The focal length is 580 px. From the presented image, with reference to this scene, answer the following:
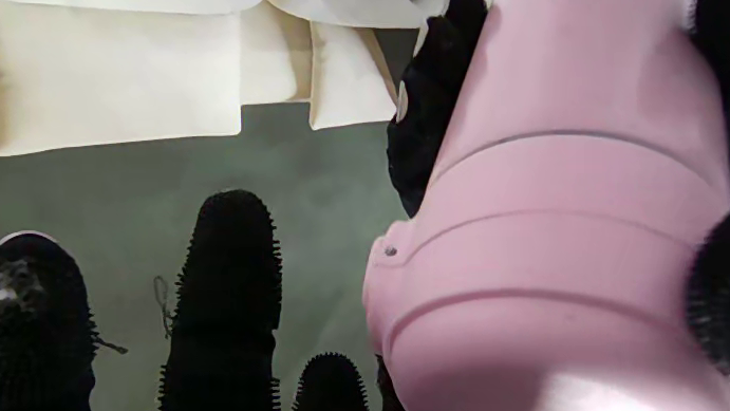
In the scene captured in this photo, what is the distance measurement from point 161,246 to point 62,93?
0.660 feet

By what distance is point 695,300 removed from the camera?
0.251 ft

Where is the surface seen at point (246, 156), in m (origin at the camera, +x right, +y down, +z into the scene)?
(-0.160, -0.064, 0.772)

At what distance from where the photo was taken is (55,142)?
58.1cm

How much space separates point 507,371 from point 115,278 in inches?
24.88

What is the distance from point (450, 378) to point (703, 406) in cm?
3.3

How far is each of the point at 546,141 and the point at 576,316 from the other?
0.03 m

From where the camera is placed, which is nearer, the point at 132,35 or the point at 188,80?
the point at 132,35

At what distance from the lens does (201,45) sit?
27.45 inches

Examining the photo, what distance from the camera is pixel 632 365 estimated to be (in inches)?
3.05

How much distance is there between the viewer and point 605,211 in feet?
0.28

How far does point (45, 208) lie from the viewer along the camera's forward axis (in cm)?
57.6

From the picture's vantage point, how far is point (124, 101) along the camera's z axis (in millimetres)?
638

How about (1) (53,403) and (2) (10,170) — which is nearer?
(1) (53,403)

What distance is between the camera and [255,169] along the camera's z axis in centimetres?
78.4

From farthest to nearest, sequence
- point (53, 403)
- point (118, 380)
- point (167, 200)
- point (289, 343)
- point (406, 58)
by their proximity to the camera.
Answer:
point (406, 58) > point (289, 343) > point (167, 200) > point (118, 380) > point (53, 403)

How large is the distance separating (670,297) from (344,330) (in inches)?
33.93

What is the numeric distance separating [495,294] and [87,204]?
619 millimetres

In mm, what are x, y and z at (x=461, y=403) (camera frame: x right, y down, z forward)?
(15, 31, 90)

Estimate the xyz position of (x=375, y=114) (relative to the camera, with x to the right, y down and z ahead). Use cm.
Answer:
(1.4, -14.0, 92.6)

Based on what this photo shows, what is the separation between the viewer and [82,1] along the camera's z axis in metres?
0.59

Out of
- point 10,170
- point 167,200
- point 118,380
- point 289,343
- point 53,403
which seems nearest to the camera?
point 53,403

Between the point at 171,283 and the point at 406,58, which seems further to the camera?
the point at 406,58
